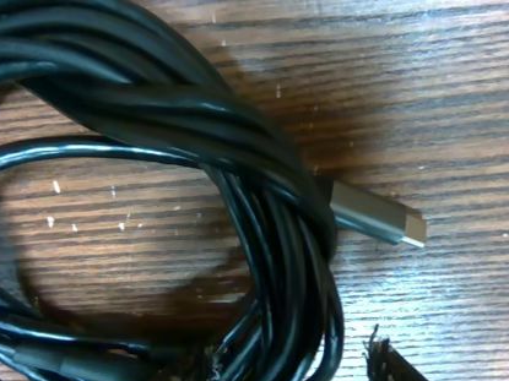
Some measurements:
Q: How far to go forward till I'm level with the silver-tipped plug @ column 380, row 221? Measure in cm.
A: roughly 2.0 cm
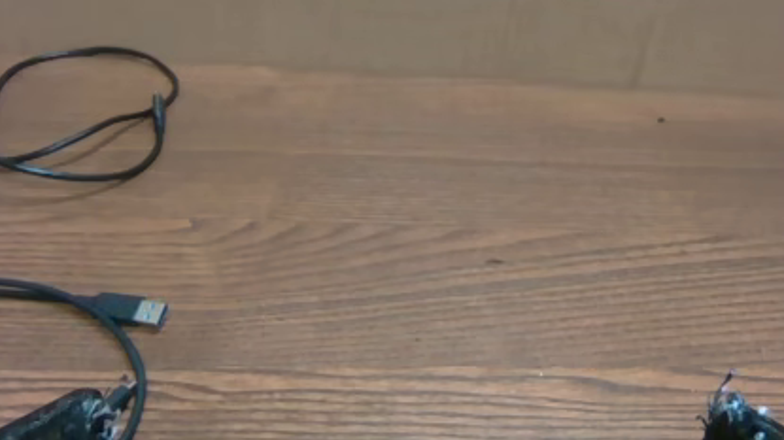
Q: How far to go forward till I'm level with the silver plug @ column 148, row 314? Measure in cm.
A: roughly 19.1 cm
